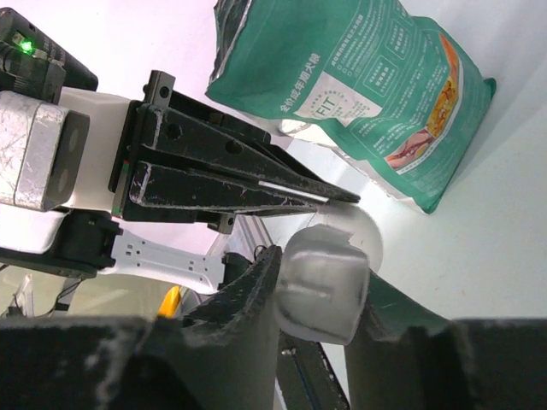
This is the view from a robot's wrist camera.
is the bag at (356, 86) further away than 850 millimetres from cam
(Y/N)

N.

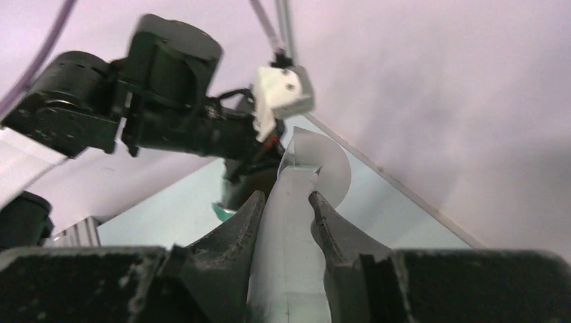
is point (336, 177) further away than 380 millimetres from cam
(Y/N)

N.

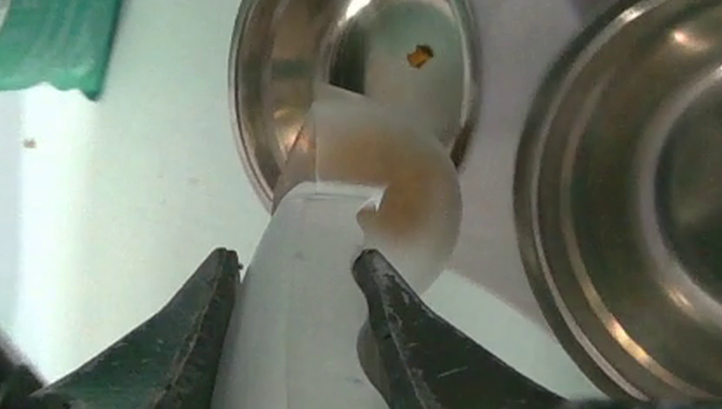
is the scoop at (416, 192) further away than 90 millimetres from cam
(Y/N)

Y.

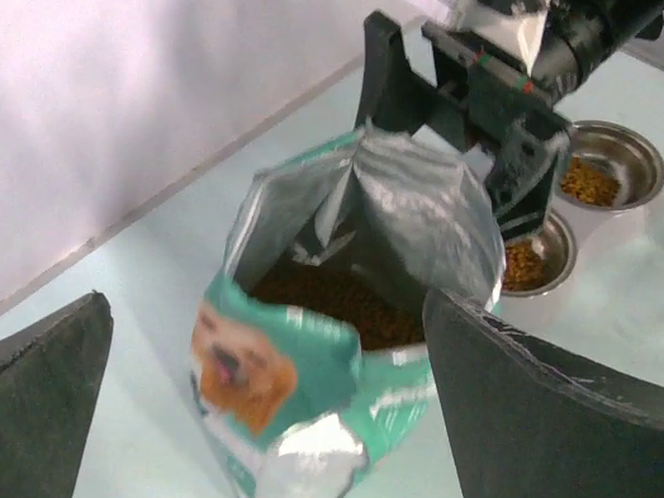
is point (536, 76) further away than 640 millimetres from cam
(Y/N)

N.

